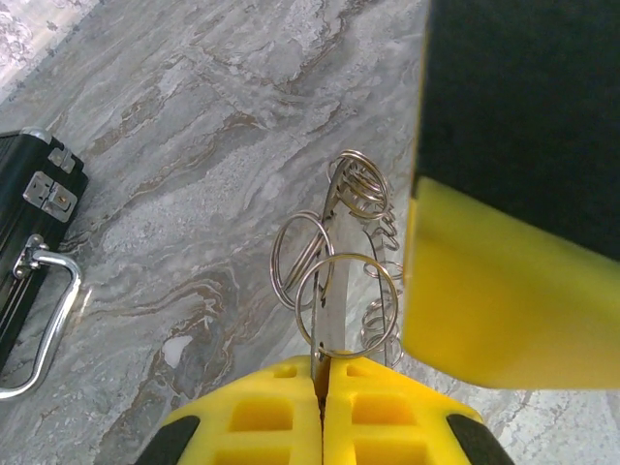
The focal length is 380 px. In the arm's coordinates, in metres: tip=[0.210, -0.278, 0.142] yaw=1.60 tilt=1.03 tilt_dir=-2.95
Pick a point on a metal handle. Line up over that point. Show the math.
Metal handle: pixel (35, 256)
Going straight down, the gripper lands at: (384, 424)
Offset right in the image: about -0.244 m
Offset up in the image: about 0.115 m
Image right, in the arm's axes = (cos(yaw), sin(yaw)) = (cos(1.60), sin(1.60)) = (-0.029, 1.000)
Image up, in the arm's axes = (-sin(yaw), cos(yaw)) = (-1.000, -0.029)
Move = offset right * image right + offset up * image up = -0.244 * (-0.029, 1.000) + 0.115 * (-1.000, -0.029) = (-0.108, -0.247) m
Target = tip + move = (0.210, -0.278) + (-0.108, -0.247) = (0.102, -0.525) m
Distance to move = sqrt((-0.108)^2 + (-0.247)^2) = 0.270 m
Lined up already (within 0.02 m)? 0.270 >= 0.02, so no
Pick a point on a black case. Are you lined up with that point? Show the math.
Black case: pixel (44, 181)
Going straight down, the gripper lands at: (384, 424)
Offset right in the image: about -0.246 m
Offset up in the image: about 0.174 m
Image right, in the arm's axes = (cos(yaw), sin(yaw)) = (cos(1.60), sin(1.60)) = (-0.029, 1.000)
Image up, in the arm's axes = (-sin(yaw), cos(yaw)) = (-1.000, -0.029)
Move = offset right * image right + offset up * image up = -0.246 * (-0.029, 1.000) + 0.174 * (-1.000, -0.029) = (-0.167, -0.251) m
Target = tip + move = (0.210, -0.278) + (-0.167, -0.251) = (0.043, -0.529) m
Distance to move = sqrt((-0.167)^2 + (-0.251)^2) = 0.301 m
Lined up (within 0.02 m)? 0.301 >= 0.02, so no
